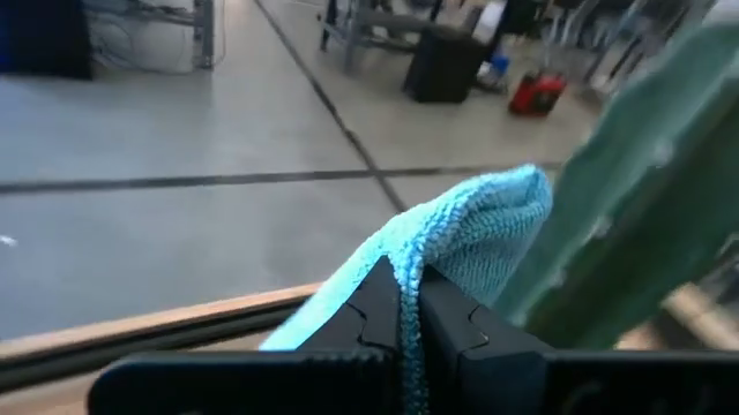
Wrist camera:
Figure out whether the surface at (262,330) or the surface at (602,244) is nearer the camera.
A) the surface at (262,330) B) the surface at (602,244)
B
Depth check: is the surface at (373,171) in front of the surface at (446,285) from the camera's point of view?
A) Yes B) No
B
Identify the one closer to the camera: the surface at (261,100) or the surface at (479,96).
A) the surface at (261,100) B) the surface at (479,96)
A
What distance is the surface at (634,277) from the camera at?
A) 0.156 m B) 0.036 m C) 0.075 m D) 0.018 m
A
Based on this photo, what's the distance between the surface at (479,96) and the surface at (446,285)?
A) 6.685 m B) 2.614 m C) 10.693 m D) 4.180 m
D
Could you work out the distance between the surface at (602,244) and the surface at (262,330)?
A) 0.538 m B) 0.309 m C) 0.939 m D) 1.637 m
B
